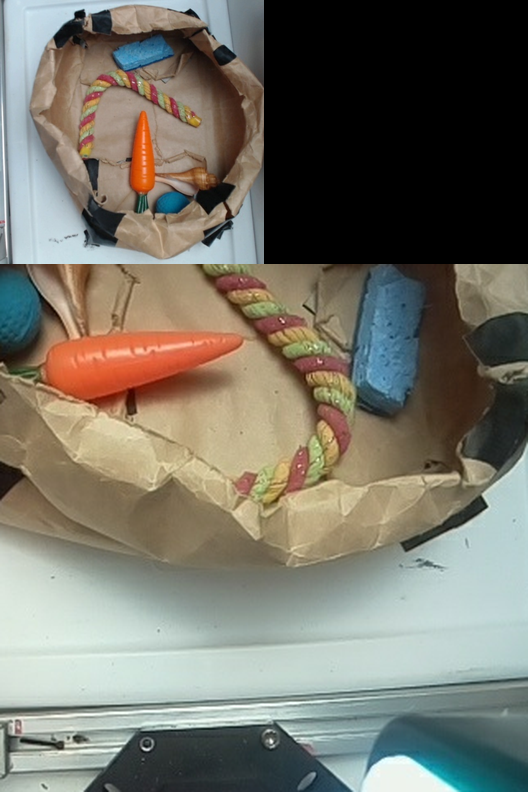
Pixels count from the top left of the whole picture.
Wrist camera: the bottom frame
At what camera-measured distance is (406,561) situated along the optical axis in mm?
317

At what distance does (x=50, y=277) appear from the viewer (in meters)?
0.268

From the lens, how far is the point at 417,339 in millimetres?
307

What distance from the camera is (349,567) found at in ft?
1.016

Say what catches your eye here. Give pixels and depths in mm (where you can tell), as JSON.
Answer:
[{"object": "carrot", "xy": [137, 362]}, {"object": "blue ball", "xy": [2, 308], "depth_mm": 254}, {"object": "paper bowl", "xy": [137, 493]}]

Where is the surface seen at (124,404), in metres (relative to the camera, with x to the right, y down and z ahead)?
(-0.070, -0.064, 0.276)

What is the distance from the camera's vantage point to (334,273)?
31.7cm

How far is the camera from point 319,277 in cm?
31.5

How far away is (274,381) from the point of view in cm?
29.8

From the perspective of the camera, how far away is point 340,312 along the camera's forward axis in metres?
0.314
